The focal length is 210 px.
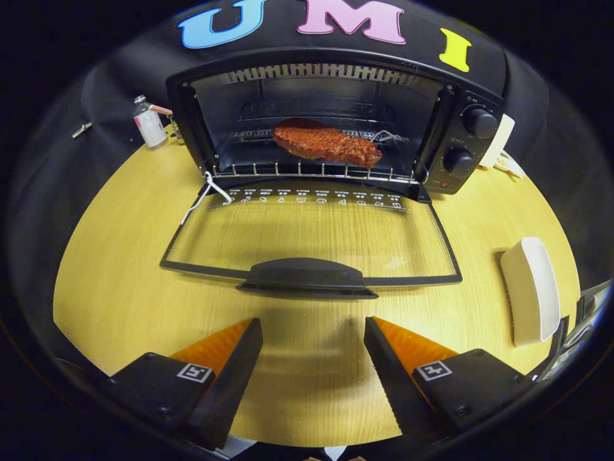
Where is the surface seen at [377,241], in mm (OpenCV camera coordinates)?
(75, 12, 213)

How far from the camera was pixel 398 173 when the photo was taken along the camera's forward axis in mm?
224

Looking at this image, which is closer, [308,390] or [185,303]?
[308,390]

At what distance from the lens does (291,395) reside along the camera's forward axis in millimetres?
124

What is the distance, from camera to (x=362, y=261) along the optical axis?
19.9 cm

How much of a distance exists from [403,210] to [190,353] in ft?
0.86

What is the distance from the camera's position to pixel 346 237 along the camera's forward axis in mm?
218

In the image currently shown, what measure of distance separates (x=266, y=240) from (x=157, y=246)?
159mm

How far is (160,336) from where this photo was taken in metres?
0.16

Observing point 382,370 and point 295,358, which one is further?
point 295,358

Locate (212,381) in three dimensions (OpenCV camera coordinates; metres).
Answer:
(-0.042, 0.075, 0.060)

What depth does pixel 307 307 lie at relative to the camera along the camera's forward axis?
0.18 meters

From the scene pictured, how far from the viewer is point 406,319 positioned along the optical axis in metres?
0.16

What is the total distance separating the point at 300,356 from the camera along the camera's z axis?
5.89 inches

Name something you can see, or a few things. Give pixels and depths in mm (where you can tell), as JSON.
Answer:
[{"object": "toaster oven", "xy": [337, 121]}, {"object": "worktop", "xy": [305, 384], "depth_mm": 131}]

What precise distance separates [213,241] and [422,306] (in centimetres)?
23.1

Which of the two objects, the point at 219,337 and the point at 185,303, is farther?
the point at 185,303

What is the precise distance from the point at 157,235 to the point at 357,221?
0.27m
